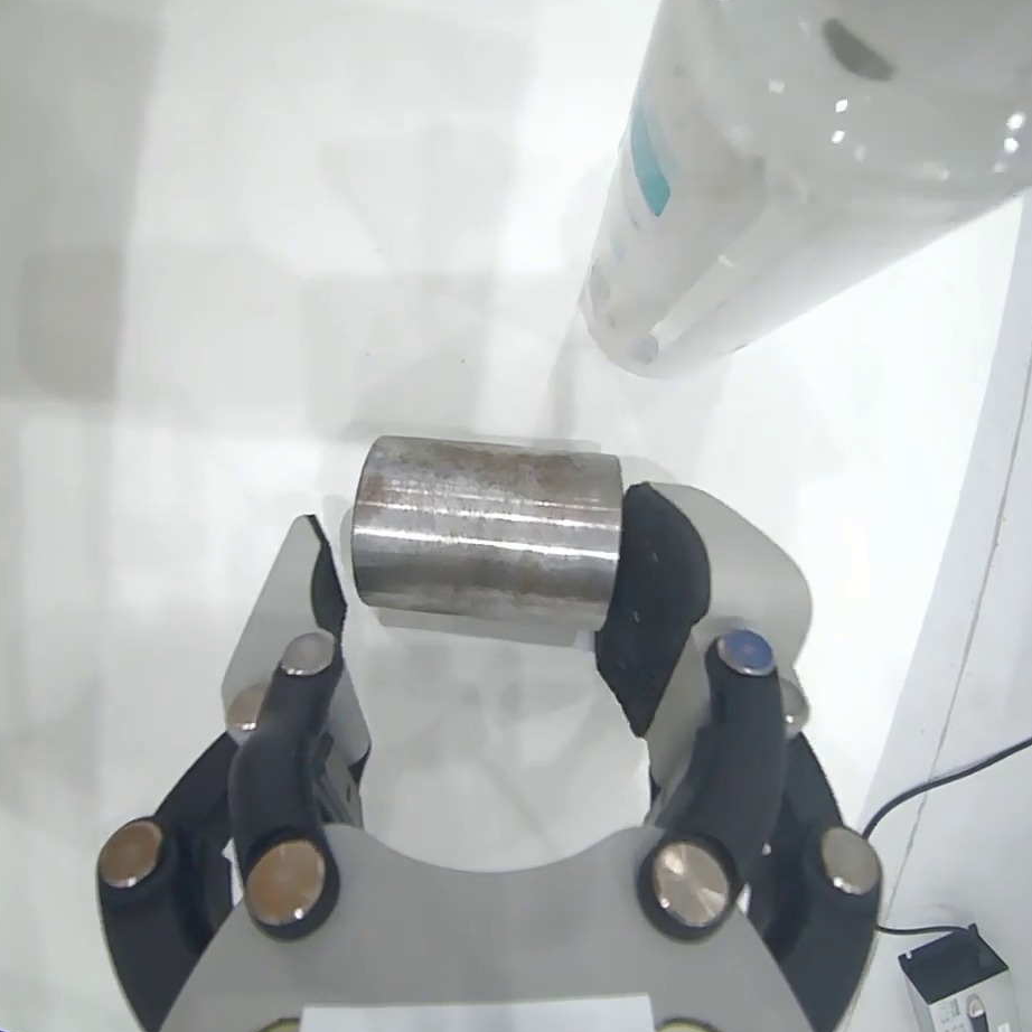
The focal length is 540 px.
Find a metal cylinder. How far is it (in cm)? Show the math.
Location: (497, 533)
Edges: (351, 519), (619, 543)
Size in pixels = √((619 − 351)² + (543 − 519)²) = 269 px
Physical size ≈ 5.3 cm
Depth = focal length × physical size ÷ size in pixels = 540 × 5.3 ÷ 269 = 10.6 cm
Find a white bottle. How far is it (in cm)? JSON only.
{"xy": [855, 77], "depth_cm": 3.5}
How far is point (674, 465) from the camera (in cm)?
13.5
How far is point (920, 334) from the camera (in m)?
0.13
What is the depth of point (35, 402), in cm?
14.4
